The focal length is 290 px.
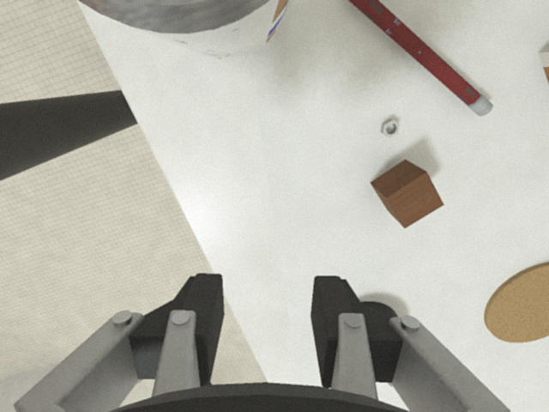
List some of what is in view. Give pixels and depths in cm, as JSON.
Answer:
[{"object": "pencil", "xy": [424, 54], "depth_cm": 16.2}, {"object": "block", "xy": [407, 193], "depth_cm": 17.7}, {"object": "nut", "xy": [393, 130], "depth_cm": 18.6}, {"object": "coaster", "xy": [521, 306], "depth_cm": 25.6}]

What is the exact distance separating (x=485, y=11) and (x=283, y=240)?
18.6 cm

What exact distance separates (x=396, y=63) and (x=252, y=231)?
0.144 m

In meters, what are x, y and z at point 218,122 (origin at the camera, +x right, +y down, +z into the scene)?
(-0.035, -0.052, 0.180)

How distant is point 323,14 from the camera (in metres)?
0.159

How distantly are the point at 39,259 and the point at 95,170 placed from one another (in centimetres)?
54.2

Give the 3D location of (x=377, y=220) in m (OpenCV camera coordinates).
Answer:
(0.078, 0.011, 0.215)

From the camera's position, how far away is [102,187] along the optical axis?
117.3 centimetres

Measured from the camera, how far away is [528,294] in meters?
0.251

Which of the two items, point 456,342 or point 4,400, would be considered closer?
point 456,342

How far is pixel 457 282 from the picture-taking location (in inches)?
9.67

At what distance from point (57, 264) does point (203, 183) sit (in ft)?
4.887

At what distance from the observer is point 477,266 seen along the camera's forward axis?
0.786 feet

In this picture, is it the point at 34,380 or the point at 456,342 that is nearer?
the point at 456,342

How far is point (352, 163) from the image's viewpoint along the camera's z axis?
19.6 centimetres

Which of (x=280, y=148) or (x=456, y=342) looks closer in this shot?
(x=280, y=148)

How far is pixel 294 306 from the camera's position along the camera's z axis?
246 millimetres

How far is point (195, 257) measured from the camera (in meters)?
1.339
